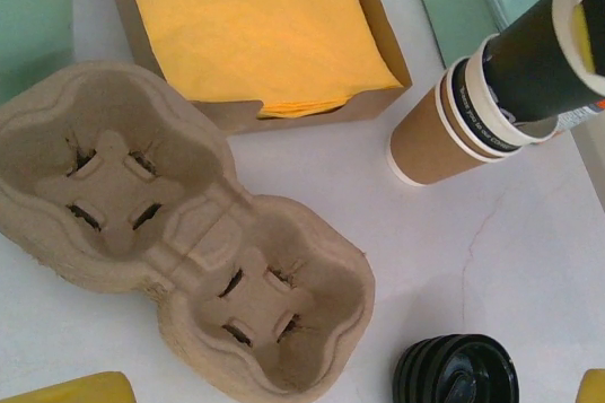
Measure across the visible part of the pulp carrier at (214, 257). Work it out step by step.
Real size ≈ 21.0 cm
Edges: (9, 102), (347, 358)
Apparent size = √((347 - 9)² + (358 - 102)²) = 424 px
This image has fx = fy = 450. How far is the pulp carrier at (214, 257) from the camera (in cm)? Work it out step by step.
Distance from the camera = focal length × real size / apparent size = 450 × 21.0 / 424 = 22.3 cm
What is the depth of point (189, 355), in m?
0.215
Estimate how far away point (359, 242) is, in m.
0.379
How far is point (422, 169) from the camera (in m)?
0.395
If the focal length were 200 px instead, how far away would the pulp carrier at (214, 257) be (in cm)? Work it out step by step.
Distance from the camera = focal length × real size / apparent size = 200 × 21.0 / 424 = 9.9 cm
